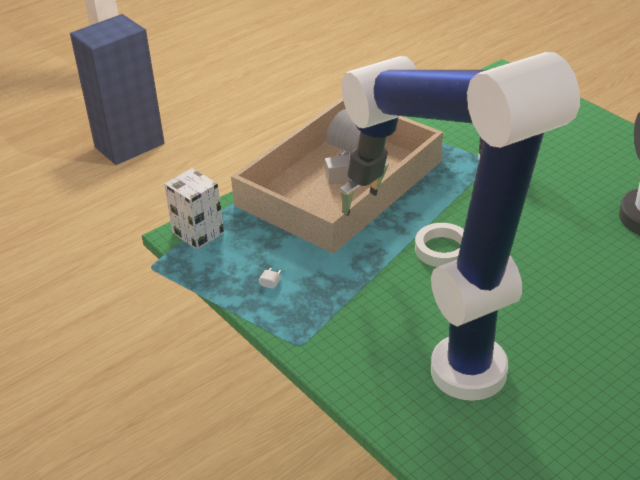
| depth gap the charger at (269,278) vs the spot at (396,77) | 29 centimeters |
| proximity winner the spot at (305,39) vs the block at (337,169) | The block at (337,169) |
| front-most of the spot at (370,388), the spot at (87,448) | The spot at (370,388) |
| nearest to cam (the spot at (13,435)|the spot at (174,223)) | The spot at (174,223) |
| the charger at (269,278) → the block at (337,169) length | 34 centimeters |
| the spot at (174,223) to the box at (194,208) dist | 9 centimeters |
